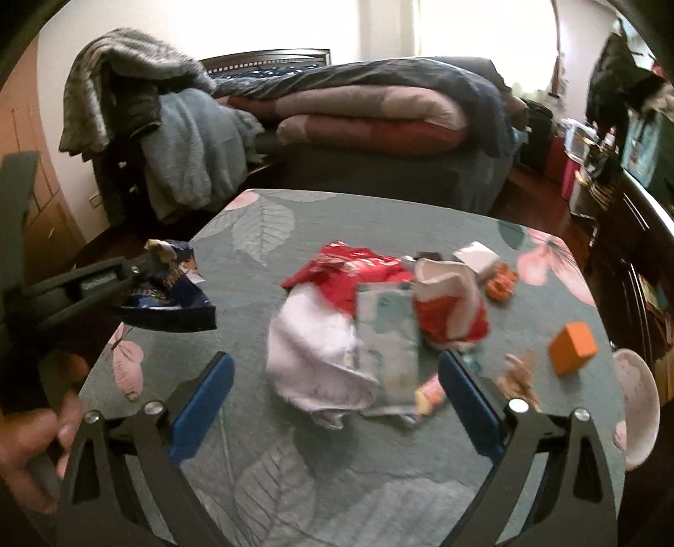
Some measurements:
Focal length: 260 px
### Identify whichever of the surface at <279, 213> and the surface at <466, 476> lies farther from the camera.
The surface at <279, 213>.

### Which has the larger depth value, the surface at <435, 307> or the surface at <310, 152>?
The surface at <310, 152>.

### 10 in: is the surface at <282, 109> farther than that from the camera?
Yes.

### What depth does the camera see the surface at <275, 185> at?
31.7 in.

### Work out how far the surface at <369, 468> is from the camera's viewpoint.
5.3 in.

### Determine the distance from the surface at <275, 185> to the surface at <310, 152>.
7.5 in.

